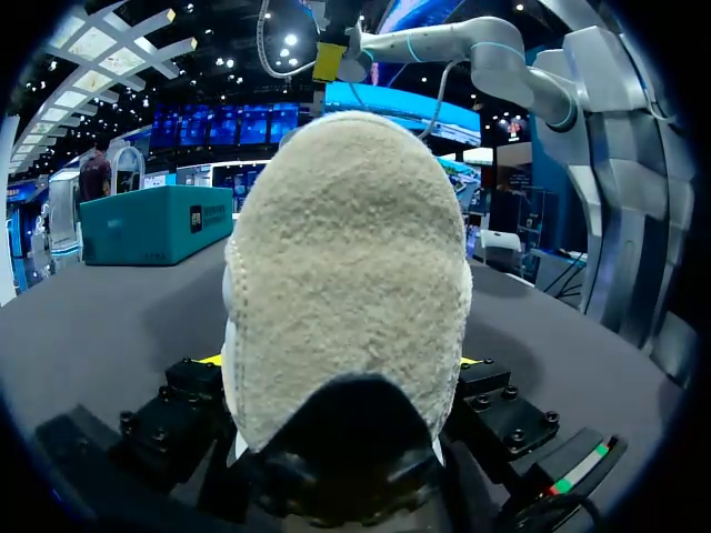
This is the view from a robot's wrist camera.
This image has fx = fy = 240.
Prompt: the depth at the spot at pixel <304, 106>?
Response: Looks like 4.676 m.

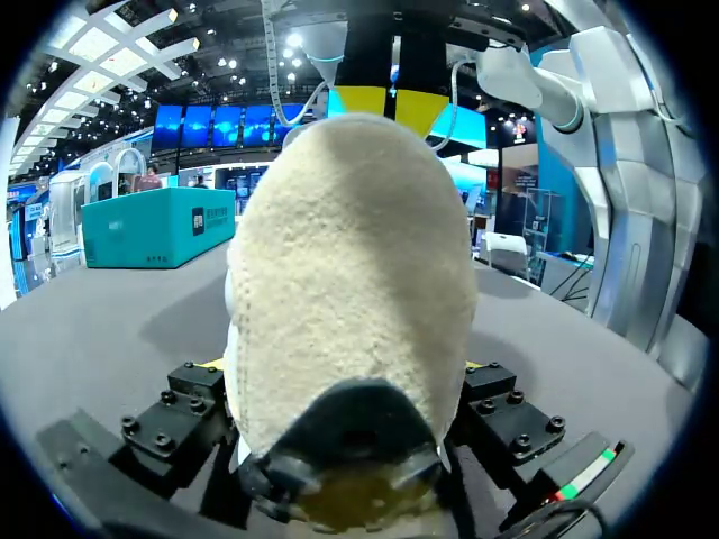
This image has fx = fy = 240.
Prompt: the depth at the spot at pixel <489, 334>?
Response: Looks like 0.190 m.

